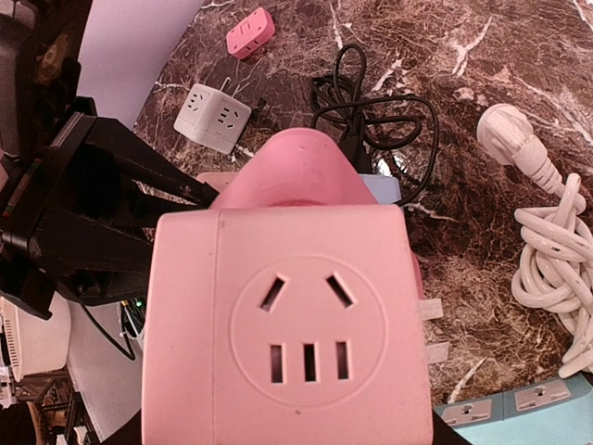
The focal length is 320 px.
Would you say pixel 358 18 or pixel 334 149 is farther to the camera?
pixel 358 18

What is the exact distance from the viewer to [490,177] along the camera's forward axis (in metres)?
0.187

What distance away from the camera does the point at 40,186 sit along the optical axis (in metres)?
0.099

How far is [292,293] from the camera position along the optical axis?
0.203 feet

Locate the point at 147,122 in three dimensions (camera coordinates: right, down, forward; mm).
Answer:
(-239, -171, 489)

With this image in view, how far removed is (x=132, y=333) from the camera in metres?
0.429

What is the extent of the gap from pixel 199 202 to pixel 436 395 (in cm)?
20.2

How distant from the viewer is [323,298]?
0.061m

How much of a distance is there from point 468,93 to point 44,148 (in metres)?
0.269

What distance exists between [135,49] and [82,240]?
0.522m

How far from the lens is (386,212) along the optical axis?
70mm

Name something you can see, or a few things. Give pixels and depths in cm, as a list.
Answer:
- white cube socket (213, 116): 29.8 cm

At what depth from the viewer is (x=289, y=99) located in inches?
11.99

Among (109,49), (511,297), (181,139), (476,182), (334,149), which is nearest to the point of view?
(334,149)

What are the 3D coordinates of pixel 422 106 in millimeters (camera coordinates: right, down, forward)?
(105, -92, 223)

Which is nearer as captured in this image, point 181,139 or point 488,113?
point 488,113

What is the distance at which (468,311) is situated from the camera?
7.28 inches

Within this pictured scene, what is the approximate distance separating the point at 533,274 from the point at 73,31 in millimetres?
231
